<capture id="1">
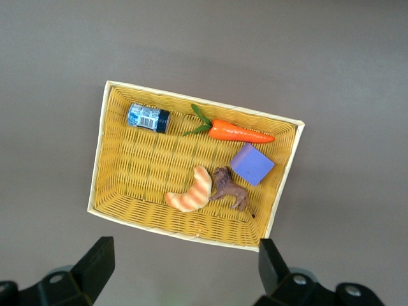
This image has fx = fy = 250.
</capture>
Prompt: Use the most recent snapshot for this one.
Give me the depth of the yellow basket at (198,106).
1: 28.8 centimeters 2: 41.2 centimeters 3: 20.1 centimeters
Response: 2

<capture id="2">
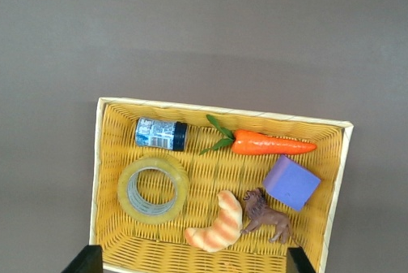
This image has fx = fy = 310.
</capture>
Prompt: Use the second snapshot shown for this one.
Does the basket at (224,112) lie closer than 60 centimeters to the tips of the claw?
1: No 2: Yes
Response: 2

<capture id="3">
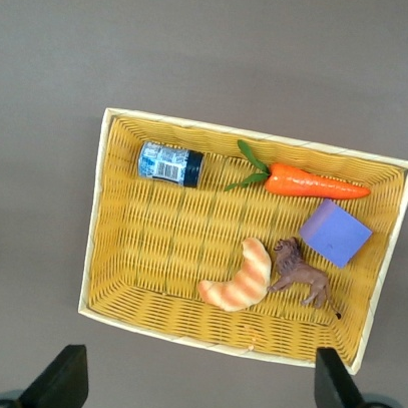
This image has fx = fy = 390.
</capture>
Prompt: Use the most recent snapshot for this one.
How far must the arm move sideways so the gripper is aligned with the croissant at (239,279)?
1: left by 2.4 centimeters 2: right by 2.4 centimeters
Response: 2

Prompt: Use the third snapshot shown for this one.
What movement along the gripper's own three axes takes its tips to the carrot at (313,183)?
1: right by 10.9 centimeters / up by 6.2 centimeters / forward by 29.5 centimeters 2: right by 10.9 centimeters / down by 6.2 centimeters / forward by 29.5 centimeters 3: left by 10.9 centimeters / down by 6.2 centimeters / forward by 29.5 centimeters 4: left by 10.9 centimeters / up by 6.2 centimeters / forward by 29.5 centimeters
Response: 1

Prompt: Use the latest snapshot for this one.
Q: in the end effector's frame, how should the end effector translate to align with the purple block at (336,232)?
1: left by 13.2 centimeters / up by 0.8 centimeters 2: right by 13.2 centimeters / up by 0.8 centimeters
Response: 2

